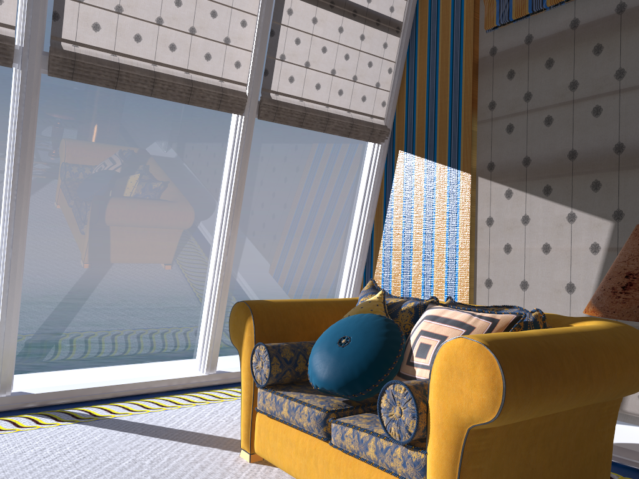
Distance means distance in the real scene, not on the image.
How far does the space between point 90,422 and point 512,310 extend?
104 inches

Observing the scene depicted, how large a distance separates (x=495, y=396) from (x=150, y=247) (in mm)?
25817

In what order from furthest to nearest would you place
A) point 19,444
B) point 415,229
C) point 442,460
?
point 415,229, point 19,444, point 442,460

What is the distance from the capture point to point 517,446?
1857 millimetres

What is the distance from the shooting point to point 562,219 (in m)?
3.80

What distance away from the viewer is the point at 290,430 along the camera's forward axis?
8.38ft

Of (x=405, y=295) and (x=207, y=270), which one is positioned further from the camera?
(x=207, y=270)

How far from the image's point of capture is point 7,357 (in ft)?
12.0

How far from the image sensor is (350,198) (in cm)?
3042

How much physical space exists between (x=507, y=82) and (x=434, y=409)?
124 inches

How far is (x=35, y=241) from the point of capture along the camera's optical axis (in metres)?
22.9

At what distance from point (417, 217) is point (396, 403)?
10.0 feet

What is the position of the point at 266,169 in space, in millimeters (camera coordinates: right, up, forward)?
(-3385, 3912, 28693)

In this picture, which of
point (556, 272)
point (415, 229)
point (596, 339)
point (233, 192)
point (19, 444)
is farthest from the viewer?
point (415, 229)

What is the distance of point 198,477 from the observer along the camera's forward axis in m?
2.62

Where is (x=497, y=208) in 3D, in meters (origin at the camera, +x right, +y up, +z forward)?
(1.27, 0.28, 4.21)

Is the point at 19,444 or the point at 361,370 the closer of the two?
the point at 361,370

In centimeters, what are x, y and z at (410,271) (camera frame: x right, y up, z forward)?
(69, -23, 487)

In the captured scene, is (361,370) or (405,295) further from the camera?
(405,295)

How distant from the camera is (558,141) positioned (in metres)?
3.84

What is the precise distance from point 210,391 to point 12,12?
114 inches

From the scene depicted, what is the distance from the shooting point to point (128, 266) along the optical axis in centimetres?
2530

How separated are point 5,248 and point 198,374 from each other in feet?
5.83
